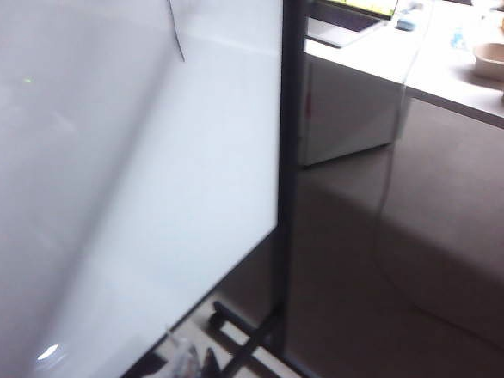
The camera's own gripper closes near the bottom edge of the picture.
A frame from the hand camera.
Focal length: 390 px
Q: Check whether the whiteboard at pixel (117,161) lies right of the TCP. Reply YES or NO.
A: NO
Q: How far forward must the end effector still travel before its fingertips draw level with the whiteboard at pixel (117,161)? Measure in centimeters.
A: 29.4 centimeters
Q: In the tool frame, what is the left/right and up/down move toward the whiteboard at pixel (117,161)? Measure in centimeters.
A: left: 11.1 centimeters, down: 6.8 centimeters
